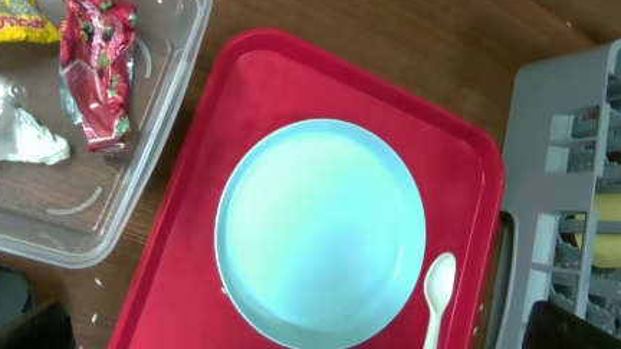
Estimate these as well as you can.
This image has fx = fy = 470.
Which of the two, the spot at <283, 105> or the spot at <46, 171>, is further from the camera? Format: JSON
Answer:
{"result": "spot at <283, 105>"}
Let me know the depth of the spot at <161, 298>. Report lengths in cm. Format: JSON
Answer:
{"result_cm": 34.4}
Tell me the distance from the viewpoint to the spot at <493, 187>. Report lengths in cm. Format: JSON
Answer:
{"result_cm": 46.2}
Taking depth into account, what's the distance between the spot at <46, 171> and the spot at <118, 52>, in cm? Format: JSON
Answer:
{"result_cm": 9.8}
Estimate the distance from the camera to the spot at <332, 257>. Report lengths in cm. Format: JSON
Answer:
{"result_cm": 39.7}
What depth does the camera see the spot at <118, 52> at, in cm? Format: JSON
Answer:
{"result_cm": 32.7}
